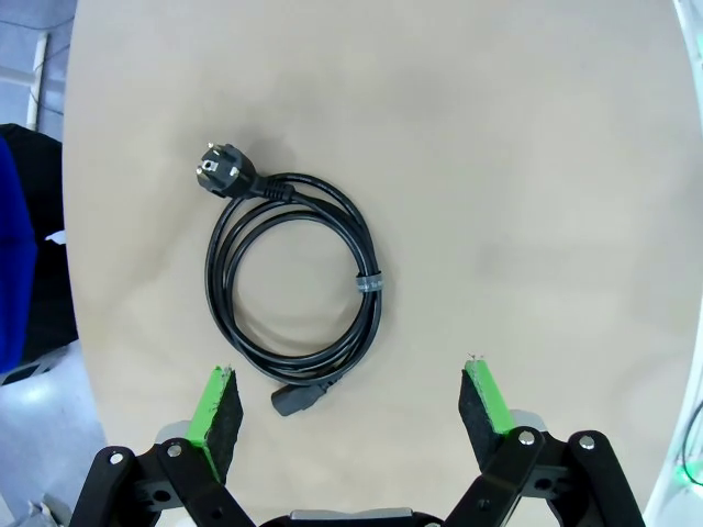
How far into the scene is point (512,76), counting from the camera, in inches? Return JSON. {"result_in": 10.0}
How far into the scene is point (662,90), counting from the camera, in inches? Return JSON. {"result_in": 9.1}
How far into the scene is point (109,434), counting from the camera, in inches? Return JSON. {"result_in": 14.3}
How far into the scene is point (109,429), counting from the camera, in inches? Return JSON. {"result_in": 14.2}
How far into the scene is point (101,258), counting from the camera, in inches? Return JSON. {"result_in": 12.9}
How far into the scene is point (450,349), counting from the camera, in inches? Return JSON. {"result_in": 11.5}
